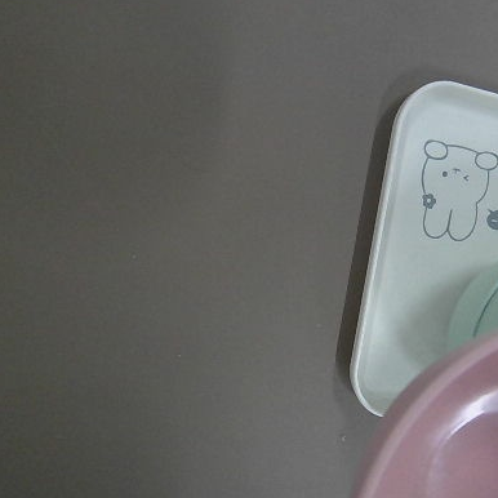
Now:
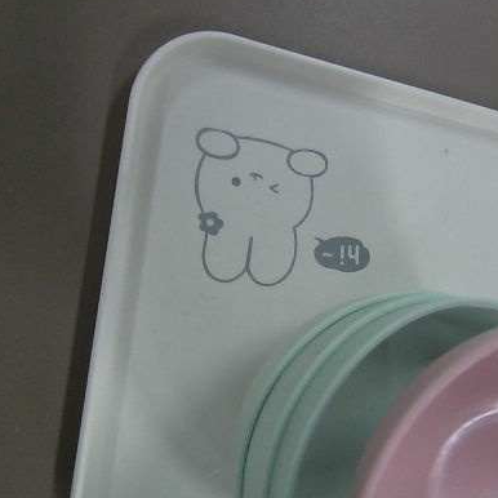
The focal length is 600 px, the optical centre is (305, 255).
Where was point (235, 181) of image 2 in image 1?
[444, 173]
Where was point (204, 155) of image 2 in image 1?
[428, 157]
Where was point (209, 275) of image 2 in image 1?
[426, 234]
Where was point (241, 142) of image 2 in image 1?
[449, 148]
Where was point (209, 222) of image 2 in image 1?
[428, 200]
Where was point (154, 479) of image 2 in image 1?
[389, 359]
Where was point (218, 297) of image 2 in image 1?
[430, 248]
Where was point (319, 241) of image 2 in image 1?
[490, 212]
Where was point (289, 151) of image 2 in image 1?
[476, 153]
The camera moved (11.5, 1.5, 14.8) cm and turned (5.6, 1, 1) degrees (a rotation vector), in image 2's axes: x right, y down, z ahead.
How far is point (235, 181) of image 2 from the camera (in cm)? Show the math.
Same point in image 1: (444, 173)
Lens distortion: small
With the camera's turn undone = (444, 173) rotated by (-5.6, -1, -1) degrees = (431, 230)
Shift in x = 431 − 235 = 196 px
Pixels from centre = 431 − 305 = 126 px
Depth = (focal length × move right − pixels from centre × move ahead) / shift = (600 × 11.5 − 126 × 14.8) / 196 = (6900 − 1864.8) / 196 = 5035.2 / 196 = 25.7 cm
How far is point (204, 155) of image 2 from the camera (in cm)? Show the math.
Same point in image 1: (428, 157)
Lens distortion: small
With the camera's turn undone = (428, 157) rotated by (-5.6, -1, -1) degrees = (415, 215)
Shift in x = 415 − 204 = 211 px
Pixels from centre = 415 − 305 = 110 px
Depth = (focal length × move right − pixels from centre × move ahead) / shift = (600 × 11.5 − 110 × 14.8) / 211 = (6900 − 1628) / 211 = 5272 / 211 = 25.0 cm
